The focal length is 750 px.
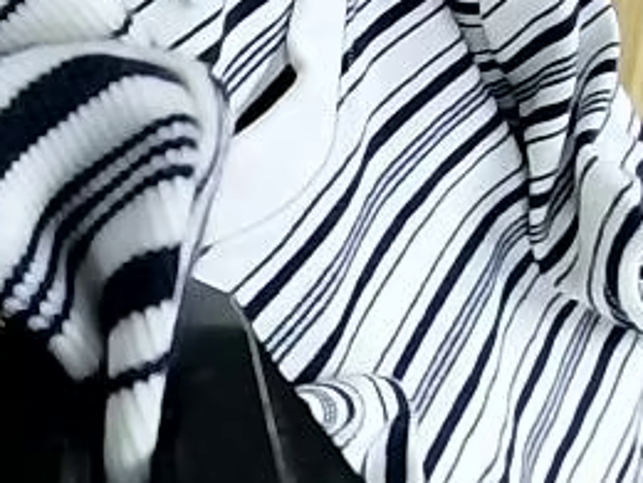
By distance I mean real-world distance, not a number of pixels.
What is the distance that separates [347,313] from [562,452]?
7.7 cm

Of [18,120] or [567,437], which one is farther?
[567,437]

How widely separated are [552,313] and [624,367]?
0.03 meters

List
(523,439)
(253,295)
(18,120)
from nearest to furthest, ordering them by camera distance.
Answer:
(18,120)
(253,295)
(523,439)

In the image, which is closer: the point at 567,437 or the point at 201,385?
the point at 201,385

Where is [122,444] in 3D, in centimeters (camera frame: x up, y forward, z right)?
(-1.7, 6.1, -1.6)

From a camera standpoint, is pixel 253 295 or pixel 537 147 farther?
pixel 537 147

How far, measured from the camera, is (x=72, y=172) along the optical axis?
0.06 meters

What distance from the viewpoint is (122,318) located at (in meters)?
0.06

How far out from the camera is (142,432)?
6.1 cm

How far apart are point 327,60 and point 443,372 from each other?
0.234ft

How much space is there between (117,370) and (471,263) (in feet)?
0.46

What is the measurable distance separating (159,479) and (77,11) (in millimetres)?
39

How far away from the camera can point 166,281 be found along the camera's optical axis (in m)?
0.06

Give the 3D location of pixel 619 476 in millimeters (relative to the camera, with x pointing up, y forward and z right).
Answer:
(-60, 215, 73)

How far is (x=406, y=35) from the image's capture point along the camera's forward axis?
0.19 metres

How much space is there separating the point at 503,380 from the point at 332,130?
0.07m

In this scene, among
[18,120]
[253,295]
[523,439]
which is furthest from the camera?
[523,439]

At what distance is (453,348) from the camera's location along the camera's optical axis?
0.18 metres

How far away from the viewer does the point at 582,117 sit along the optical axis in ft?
0.71

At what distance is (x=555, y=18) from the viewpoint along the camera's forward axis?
21.2 centimetres

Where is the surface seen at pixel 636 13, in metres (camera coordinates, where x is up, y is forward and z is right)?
(0.094, 0.353, 0.126)

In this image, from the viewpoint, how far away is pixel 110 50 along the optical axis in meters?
0.06
